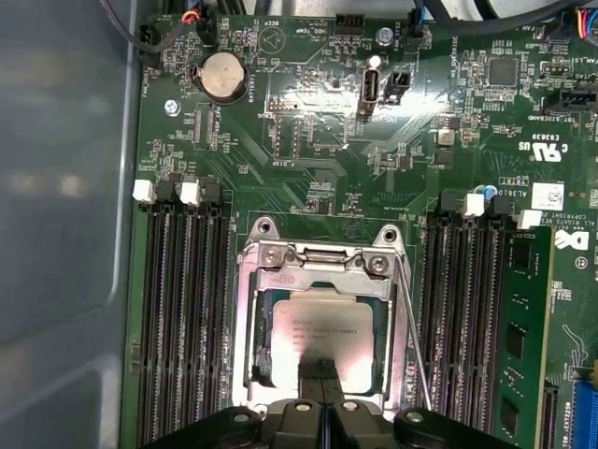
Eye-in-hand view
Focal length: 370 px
camera-to-green board @ [293, 154] distance (inches) ... 7
the green motherboard camera range (inches) ... 6
